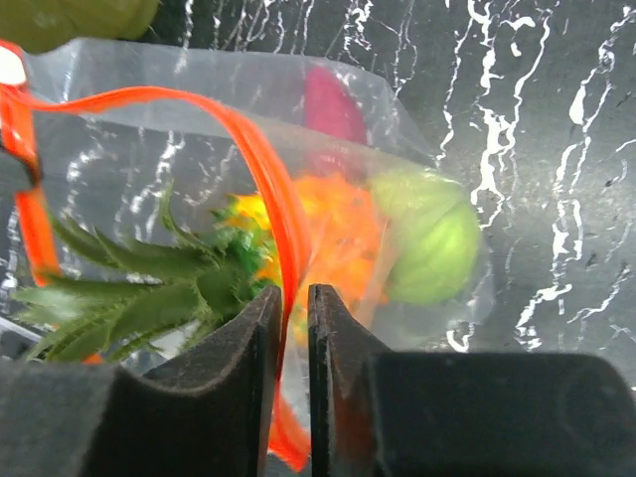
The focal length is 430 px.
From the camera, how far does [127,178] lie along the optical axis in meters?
0.48

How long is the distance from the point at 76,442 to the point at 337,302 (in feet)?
0.32

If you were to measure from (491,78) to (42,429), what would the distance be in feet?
1.22

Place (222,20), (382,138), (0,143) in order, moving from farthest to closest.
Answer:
(222,20)
(382,138)
(0,143)

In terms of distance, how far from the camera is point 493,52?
0.34 meters

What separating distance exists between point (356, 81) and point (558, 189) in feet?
0.61

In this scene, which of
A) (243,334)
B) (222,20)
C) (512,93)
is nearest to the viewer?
(243,334)

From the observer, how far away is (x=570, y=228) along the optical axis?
1.046ft

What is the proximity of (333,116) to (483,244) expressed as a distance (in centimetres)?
16.9

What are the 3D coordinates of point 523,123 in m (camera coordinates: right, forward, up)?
(0.157, 0.330, 0.088)

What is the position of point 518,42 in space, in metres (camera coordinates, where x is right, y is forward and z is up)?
(0.154, 0.330, 0.151)

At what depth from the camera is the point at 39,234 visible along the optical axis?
0.627ft

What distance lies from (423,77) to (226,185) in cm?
21.0

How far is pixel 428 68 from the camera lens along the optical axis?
0.36 metres

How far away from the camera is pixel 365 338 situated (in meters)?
0.10

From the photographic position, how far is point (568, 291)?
12.58 inches

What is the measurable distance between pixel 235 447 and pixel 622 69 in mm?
367

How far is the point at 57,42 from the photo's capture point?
0.42 meters

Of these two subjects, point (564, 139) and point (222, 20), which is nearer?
point (564, 139)

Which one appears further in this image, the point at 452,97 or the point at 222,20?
the point at 222,20

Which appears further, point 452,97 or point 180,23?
point 180,23

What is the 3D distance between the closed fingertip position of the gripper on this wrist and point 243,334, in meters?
0.05

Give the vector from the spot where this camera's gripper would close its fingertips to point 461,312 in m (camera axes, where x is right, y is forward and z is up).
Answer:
(0.125, 0.200, -0.041)

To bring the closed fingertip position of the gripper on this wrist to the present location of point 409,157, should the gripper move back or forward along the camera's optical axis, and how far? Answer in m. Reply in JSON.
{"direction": "forward", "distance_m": 0.213}

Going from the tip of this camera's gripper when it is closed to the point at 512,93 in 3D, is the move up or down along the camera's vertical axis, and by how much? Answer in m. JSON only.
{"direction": "up", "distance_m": 0.131}

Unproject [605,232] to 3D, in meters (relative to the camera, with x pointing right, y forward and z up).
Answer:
(0.209, 0.310, 0.005)

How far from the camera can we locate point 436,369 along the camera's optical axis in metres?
0.03
